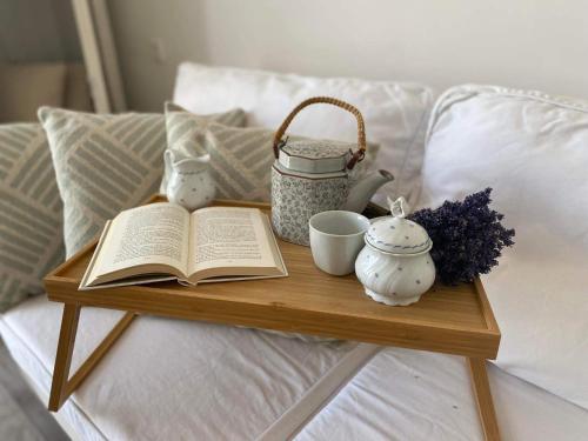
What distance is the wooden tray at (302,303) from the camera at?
It's about 76.8 cm away.
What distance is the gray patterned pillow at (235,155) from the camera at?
It's about 106.5 cm away.
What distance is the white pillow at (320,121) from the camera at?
It's about 114.6 cm away.
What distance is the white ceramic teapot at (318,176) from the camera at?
It's about 84.7 cm away.
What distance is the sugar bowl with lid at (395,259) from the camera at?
It's about 73.7 cm away.
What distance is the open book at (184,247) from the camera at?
It's about 85.3 cm away.
